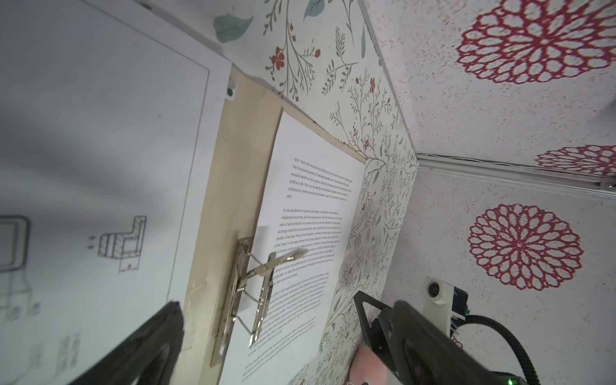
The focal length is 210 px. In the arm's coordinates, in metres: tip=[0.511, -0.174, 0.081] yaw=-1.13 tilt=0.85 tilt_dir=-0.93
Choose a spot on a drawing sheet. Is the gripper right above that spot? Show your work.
Drawing sheet: pixel (112, 87)
Going straight down, the gripper lands at: (203, 249)
Error right in the picture ≈ -0.029 m
Error up in the picture ≈ 0.088 m
Picture right, in the arm's axes = (cos(yaw), sin(yaw)) = (cos(-1.13), sin(-1.13)) = (0.427, -0.904)
Picture up, in the arm's axes = (-sin(yaw), cos(yaw)) = (0.904, 0.427)
Move = error right × picture right + error up × picture up = -0.029 × (0.427, -0.904) + 0.088 × (0.904, 0.427) = (0.067, 0.064) m
Goal = tip + move = (0.511, -0.174) + (0.067, 0.064) = (0.578, -0.110) m
Distance to move = √(0.067² + 0.064²) = 0.093 m
Lined up (within 0.02 m)? 0.093 ≥ 0.02, so no
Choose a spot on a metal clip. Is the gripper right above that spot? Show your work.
Metal clip: pixel (264, 270)
Going straight down, the gripper lands at: (203, 249)
Error right in the picture ≈ 0.036 m
Error up in the picture ≈ -0.028 m
Picture right, in the arm's axes = (cos(yaw), sin(yaw)) = (cos(-1.13), sin(-1.13)) = (0.427, -0.904)
Picture up, in the arm's axes = (-sin(yaw), cos(yaw)) = (0.904, 0.427)
Move = error right × picture right + error up × picture up = 0.036 × (0.427, -0.904) + (-0.028) × (0.904, 0.427) = (-0.010, -0.044) m
Goal = tip + move = (0.511, -0.174) + (-0.010, -0.044) = (0.501, -0.218) m
Distance to move = √((-0.010)² + (-0.044)²) = 0.045 m
Lined up (within 0.02 m)? 0.045 ≥ 0.02, so no
